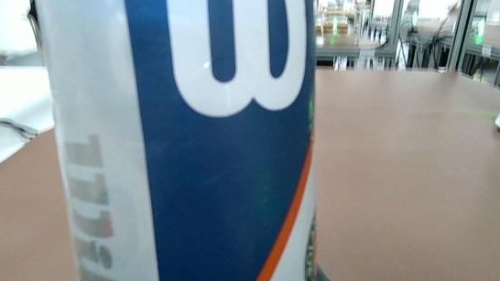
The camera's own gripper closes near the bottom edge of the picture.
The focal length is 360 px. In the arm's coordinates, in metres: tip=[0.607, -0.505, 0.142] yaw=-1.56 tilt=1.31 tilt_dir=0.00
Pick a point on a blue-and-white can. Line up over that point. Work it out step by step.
Blue-and-white can: pixel (212, 144)
Going straight down, the gripper lands: below the picture
Gap right in the picture ≈ 0.005 m
Gap up in the picture ≈ -0.065 m (measured parallel to the ground, though from here the point appears above the landing spot)
Picture right, in the arm's axes = (cos(yaw), sin(yaw)) = (cos(-1.56), sin(-1.56)) = (0.011, -1.000)
Picture up, in the arm's axes = (-sin(yaw), cos(yaw)) = (1.000, 0.011)
Move = gap right × picture right + gap up × picture up = 0.005 × (0.011, -1.000) + (-0.065) × (1.000, 0.011) = (-0.065, -0.006) m
New position = tip + move = (0.607, -0.505) + (-0.065, -0.006) = (0.542, -0.511) m
Distance to move = √((-0.065)² + (-0.006)²) = 0.065 m
Lined up to begin with (within 0.02 m)? 0.065 ≥ 0.02, so no
